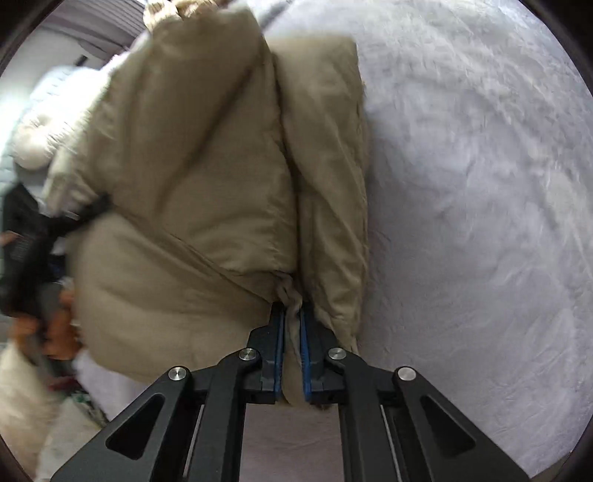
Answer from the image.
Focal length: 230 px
1. Give me the direct distance from pixel (238,185) to pixel (158,197). In centimeters, please. Tell me briefly.
About 4.5 cm, straight-line.
2. Tell me how far into the scene pixel (411,315) sits, measured from the camera. In centimeters, please. Answer in a sentence.
I'd estimate 13.5 cm.
3. Are the camera and pixel (115,278) less than 6 cm apart? True or false?
false
4. distance camera pixel (238,185)
In centimeters, please. Tell me briefly.
Roughly 9.3 cm from the viewpoint.
5. How far does pixel (158,197) lie from the point of view of this shot in centimeters? Tell me briefly.
Roughly 9.9 cm.
6. Determine whether pixel (141,202) is positioned farther from the camera than pixel (365,337). True or false?
false
